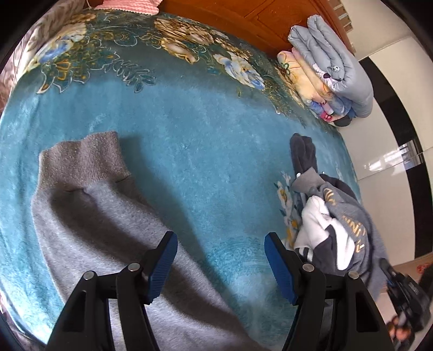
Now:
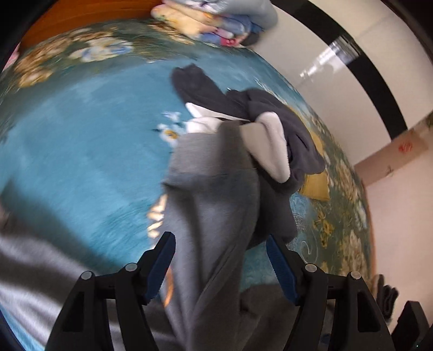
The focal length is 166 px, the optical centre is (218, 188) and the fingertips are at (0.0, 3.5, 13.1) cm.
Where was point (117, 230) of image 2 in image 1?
[233, 253]
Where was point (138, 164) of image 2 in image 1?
[260, 208]
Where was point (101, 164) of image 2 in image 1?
[237, 190]
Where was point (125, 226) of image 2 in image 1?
[239, 253]
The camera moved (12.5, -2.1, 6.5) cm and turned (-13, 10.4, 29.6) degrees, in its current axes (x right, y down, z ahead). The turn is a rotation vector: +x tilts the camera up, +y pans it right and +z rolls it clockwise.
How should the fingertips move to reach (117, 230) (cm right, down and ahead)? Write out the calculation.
Match in image 1: (233, 253)
Lens distortion: too large to triangulate
Estimated depth ≈ 16.2 cm
Right of the camera ≈ -11.6 cm
Down from the camera ≈ 4.8 cm
Offset = (right, down, depth) − fingertips = (-11.6, 4.8, 16.2) − (0.0, 3.5, 13.1) = (-11.6, 1.3, 3.1) cm
Is that point where the fingertips would close? no
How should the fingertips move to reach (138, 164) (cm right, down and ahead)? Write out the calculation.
Match in image 1: (260, 208)
Lens distortion: too large to triangulate
Estimated depth ≈ 20.9 cm
Right of the camera ≈ -11.1 cm
Down from the camera ≈ -3.3 cm
Offset = (right, down, depth) − fingertips = (-11.1, -3.3, 20.9) − (0.0, 3.5, 13.1) = (-11.1, -6.8, 7.8) cm
Is that point where the fingertips would close? no
